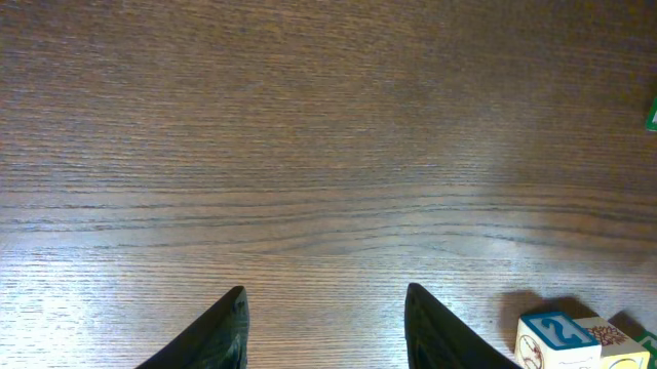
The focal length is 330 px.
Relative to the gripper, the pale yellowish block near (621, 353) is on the right.
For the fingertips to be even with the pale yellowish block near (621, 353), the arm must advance 5.9cm.
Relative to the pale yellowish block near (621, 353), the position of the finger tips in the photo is higher.
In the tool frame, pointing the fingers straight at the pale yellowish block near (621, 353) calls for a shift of 17.0cm right and 9.9cm down.
